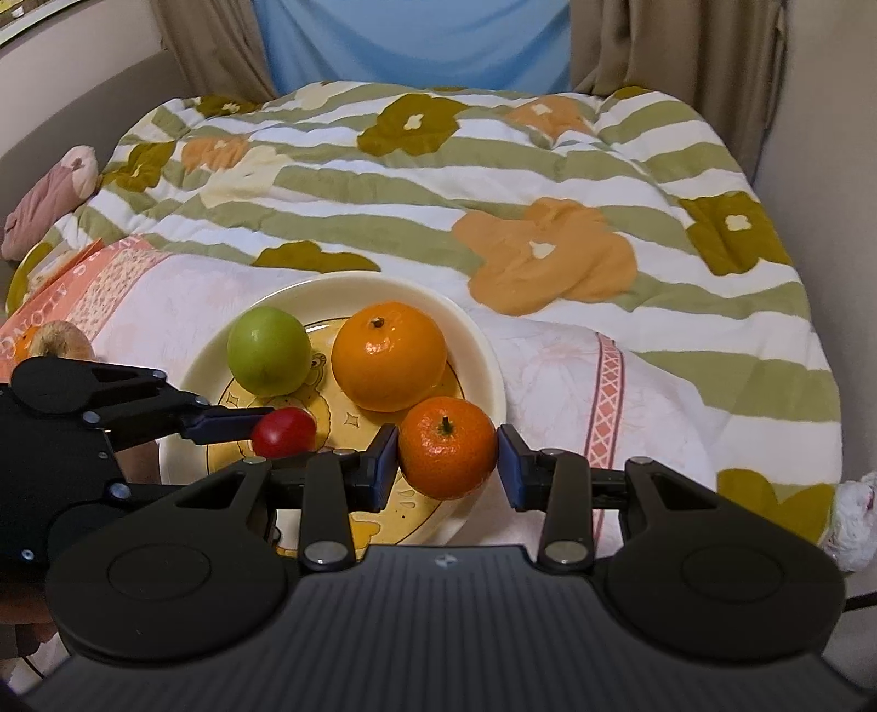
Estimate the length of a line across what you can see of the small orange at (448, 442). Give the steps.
Real span ≈ 3.4 cm
Endpoints: (448, 396), (448, 499)
Span in pixels = 499 - 396 = 103 px
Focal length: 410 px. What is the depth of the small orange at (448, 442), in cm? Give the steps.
Distance = focal length × real span / span in pixels = 410 × 3.4 / 103 = 13.5 cm
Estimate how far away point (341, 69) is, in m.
1.253
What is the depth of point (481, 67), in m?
1.150
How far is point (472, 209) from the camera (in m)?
0.654
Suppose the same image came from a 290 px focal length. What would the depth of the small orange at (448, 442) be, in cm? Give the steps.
Distance = focal length × real span / span in pixels = 290 × 3.4 / 103 = 9.6 cm
